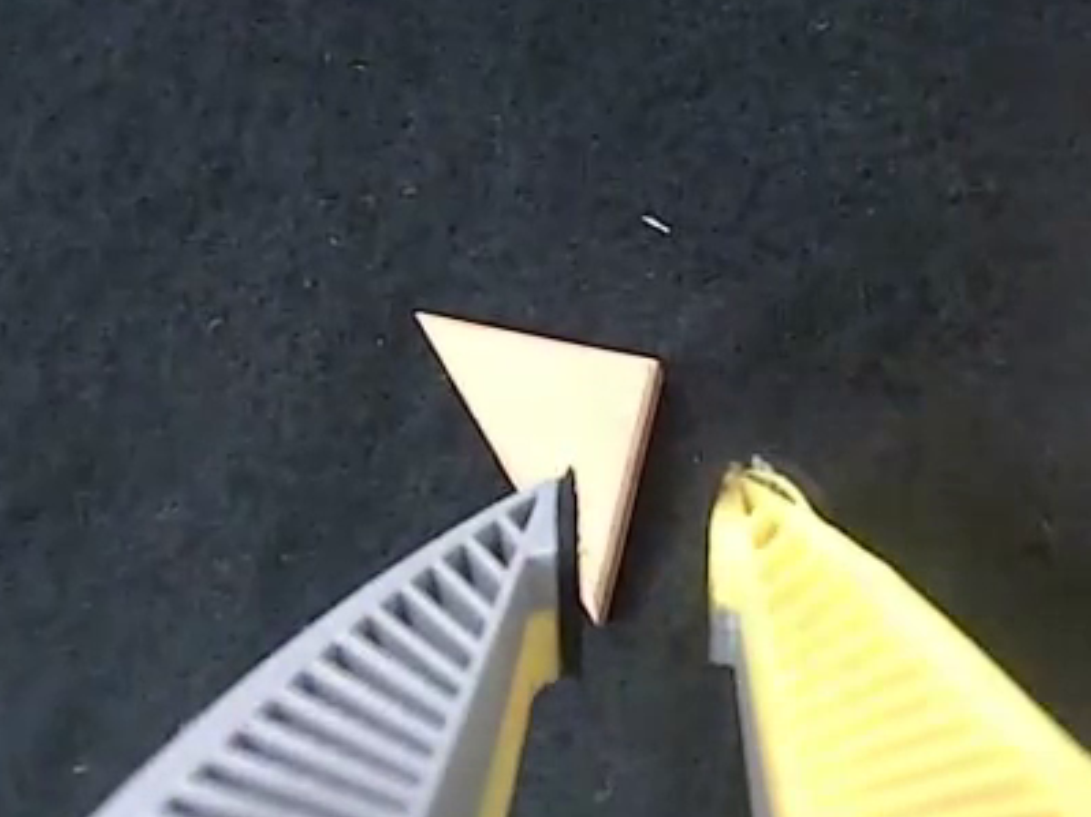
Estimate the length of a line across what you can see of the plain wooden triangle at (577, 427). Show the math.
Actual span ≈ 2.4 cm
Edge pixels: (504, 470), (663, 378)
Span in the image = sqrt((663 - 504)^2 + (470 - 378)^2) = 184 px
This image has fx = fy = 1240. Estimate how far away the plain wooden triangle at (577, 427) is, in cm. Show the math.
Distance from the camera = focal length * actual span / span in the image = 1240 * 2.4 / 184 = 16.2 cm
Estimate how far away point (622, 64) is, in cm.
18.9
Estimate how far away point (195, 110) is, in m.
0.198
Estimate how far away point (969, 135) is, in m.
0.176
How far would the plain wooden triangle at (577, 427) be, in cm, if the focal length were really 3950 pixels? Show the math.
Distance from the camera = focal length * actual span / span in the image = 3950 * 2.4 / 184 = 51.5 cm
